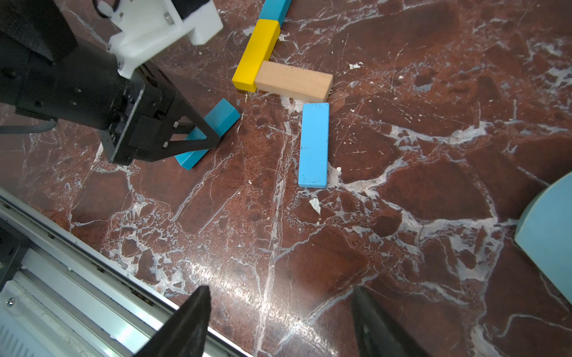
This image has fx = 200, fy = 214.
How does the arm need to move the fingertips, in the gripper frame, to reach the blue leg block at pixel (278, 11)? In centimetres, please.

That's 0.4 centimetres left, 15.4 centimetres up and 26.5 centimetres forward.

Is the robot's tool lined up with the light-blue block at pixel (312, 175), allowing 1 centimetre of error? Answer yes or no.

no

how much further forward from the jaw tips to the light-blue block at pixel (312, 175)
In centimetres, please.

Roughly 12.3 centimetres.

